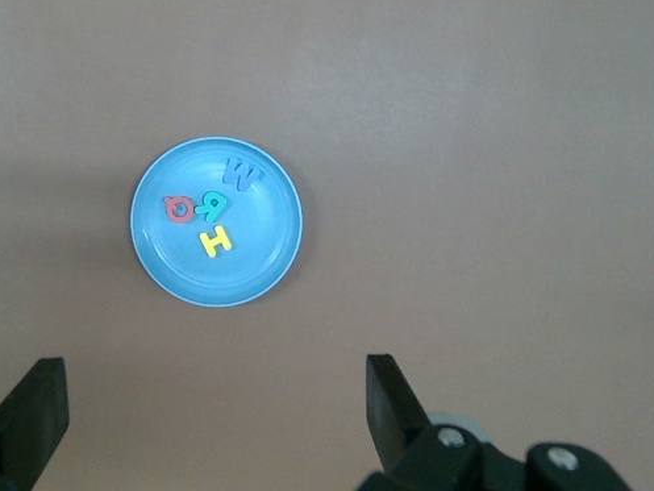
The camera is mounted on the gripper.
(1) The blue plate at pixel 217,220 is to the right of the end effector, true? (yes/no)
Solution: no
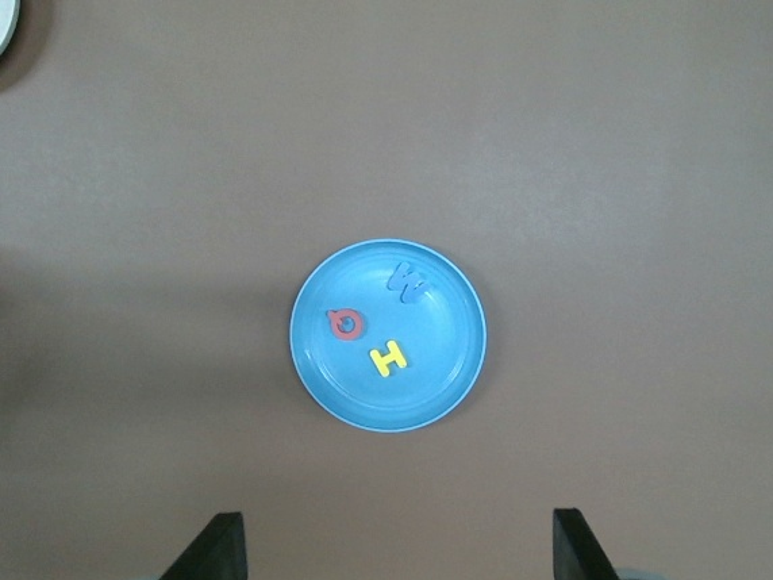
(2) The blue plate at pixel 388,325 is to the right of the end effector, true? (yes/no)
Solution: no
